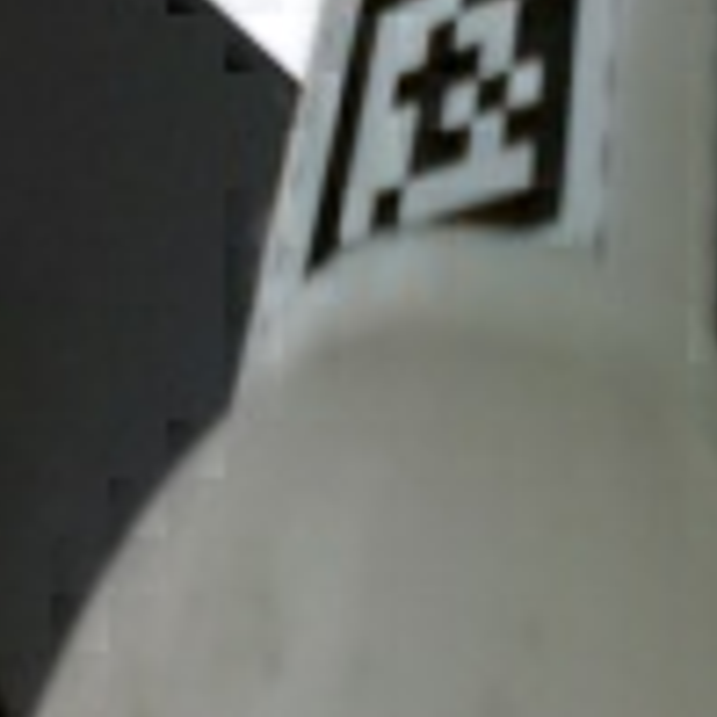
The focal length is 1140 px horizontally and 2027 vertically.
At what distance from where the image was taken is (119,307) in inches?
10.64

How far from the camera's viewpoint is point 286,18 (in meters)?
0.211

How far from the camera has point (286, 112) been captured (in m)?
0.250

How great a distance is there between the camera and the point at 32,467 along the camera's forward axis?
0.288 meters

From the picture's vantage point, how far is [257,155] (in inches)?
10.03

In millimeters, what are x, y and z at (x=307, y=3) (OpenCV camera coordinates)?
(-9, -37, 210)

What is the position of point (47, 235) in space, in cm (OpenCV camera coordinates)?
(-7.2, -1.6, 26.5)

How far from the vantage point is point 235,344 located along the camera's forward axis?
0.272 metres

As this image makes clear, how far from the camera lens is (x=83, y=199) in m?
0.261

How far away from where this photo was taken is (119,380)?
277 mm

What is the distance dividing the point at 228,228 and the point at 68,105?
0.039 metres

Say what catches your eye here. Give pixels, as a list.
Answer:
- bulb (510,322)
